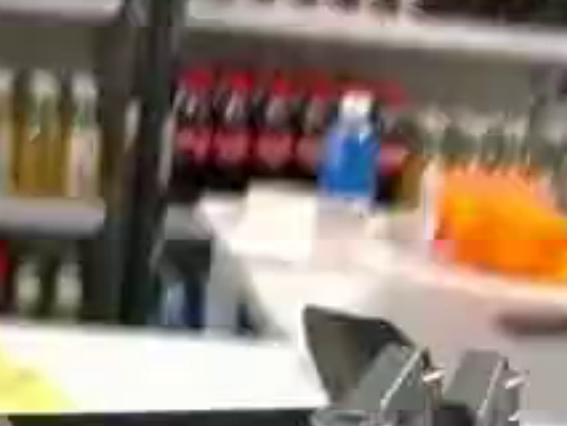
<question>quick check: the spot at (464, 83) or the spot at (174, 360) closer to cam?</question>
<answer>The spot at (174, 360).</answer>
<question>Please identify which of the spot at (440, 344) and the spot at (46, 41) is nearest the camera.</question>
<answer>The spot at (440, 344).</answer>
<question>Check whether the spot at (291, 33) lies at a greater depth than the spot at (320, 256).</question>
<answer>Yes.</answer>
